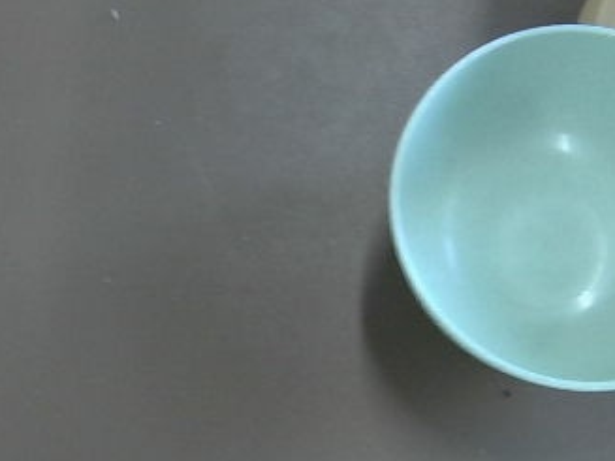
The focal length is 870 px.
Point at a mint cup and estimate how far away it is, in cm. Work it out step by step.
Position in the image: (582, 204)
Edges: (583, 25), (583, 390)
Apparent span = 390 - 25 = 365 px
Real span ≈ 13.3 cm
Distance from the camera = focal length · real span / apparent span = 870 · 13.3 / 365 = 31.7 cm
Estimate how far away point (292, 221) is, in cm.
36.2
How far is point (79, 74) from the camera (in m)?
0.376
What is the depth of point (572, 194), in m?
0.351
